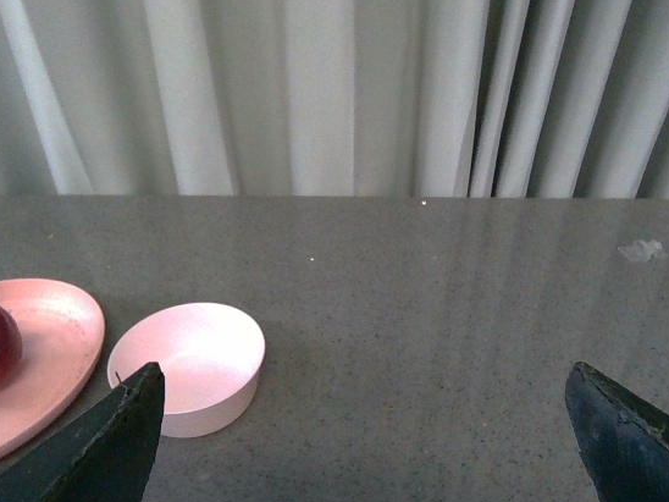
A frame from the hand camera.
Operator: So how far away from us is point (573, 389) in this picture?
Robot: about 0.10 metres
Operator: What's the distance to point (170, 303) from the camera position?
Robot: about 0.50 metres
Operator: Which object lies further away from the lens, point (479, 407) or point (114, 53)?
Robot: point (114, 53)
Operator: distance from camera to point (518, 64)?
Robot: about 0.61 metres
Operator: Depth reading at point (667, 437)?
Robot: about 0.08 metres
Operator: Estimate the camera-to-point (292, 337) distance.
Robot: about 0.46 metres
